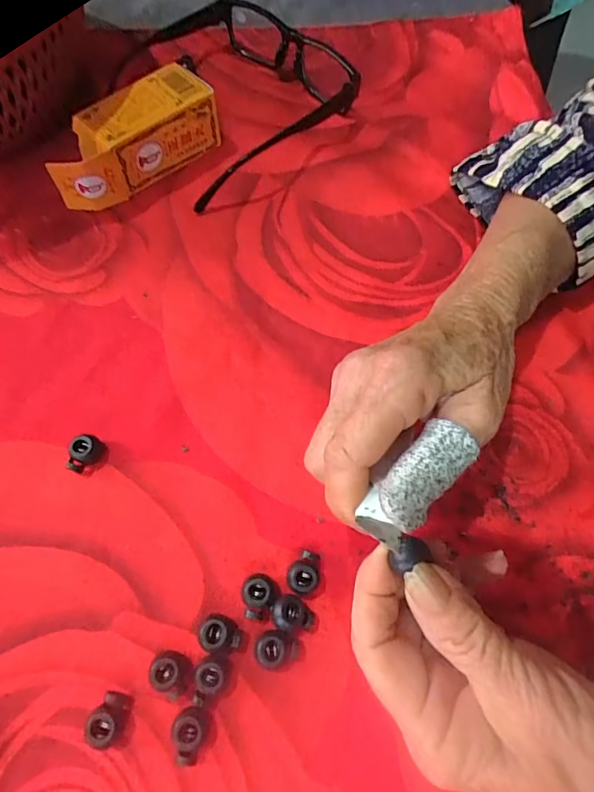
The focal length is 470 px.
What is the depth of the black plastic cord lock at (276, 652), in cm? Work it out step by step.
Edge pixels: (253, 650), (299, 650)
Actual size ≈ 2.0 cm
Size in pixels = 299 - 253 = 46 px
Depth = focal length · actual size / size in pixels = 470 · 2.0 / 46 = 20.4 cm
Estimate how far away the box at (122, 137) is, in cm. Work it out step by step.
Edge pixels: (54, 184), (213, 93)
Actual size ≈ 11.8 cm
Size in pixels = √((213 - 54)² + (184 - 93)²) = 183 px
Depth = focal length · actual size / size in pixels = 470 · 11.8 / 183 = 30.3 cm
